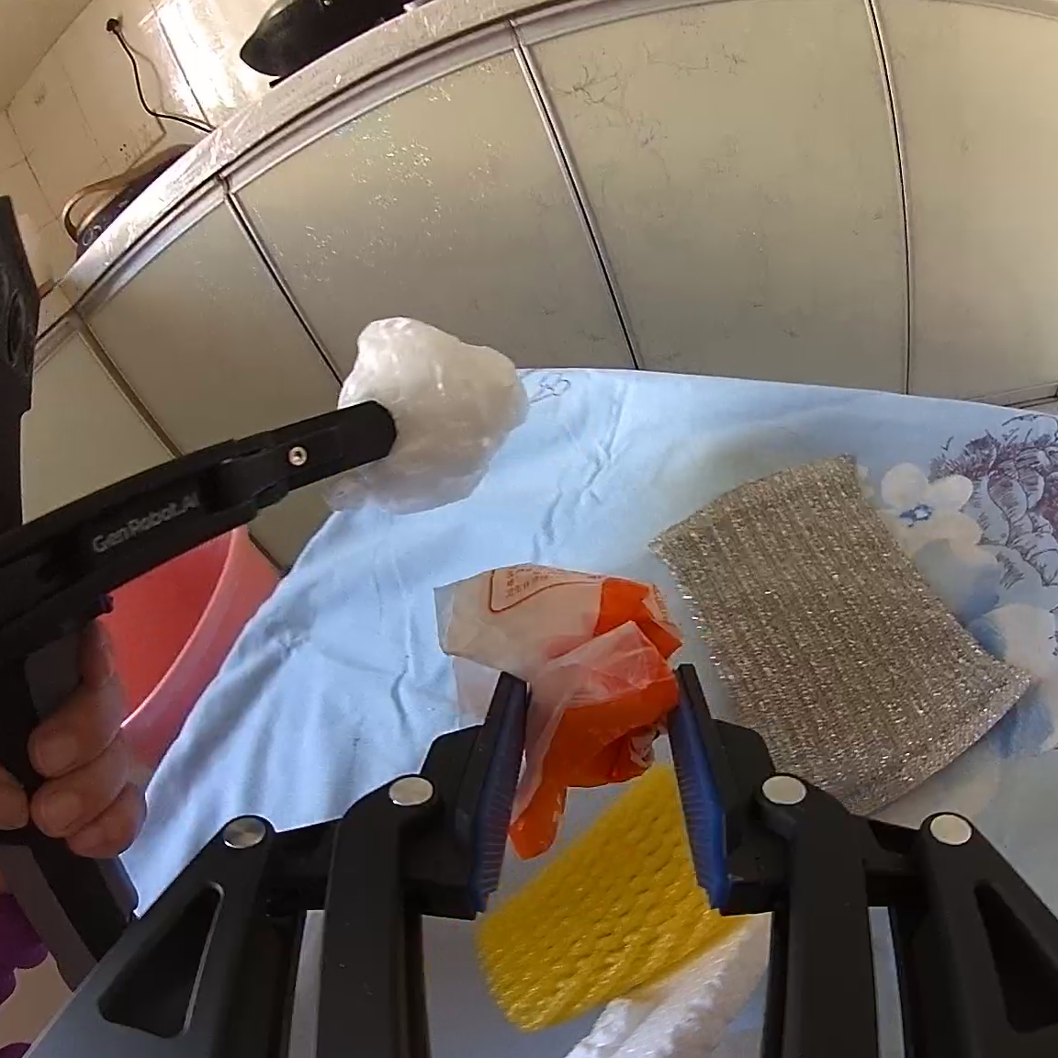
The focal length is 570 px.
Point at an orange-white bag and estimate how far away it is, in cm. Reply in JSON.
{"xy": [590, 644], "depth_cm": 11.7}
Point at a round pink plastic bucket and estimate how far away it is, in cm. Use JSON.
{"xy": [177, 619], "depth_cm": 41.7}
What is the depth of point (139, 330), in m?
0.605
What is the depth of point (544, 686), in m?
0.112
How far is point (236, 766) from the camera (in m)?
0.215
